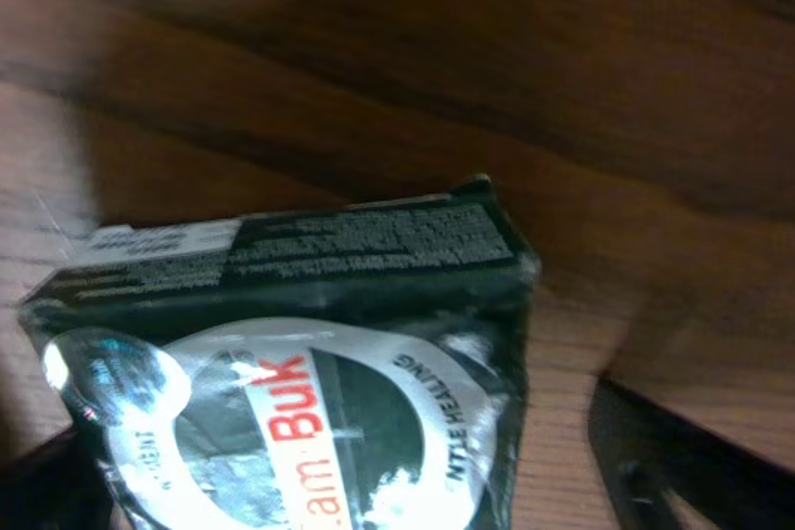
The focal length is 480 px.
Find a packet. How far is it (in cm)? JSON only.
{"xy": [280, 350], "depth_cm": 5.6}
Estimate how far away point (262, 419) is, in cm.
6.1
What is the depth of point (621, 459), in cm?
7.6
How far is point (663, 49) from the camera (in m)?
0.064
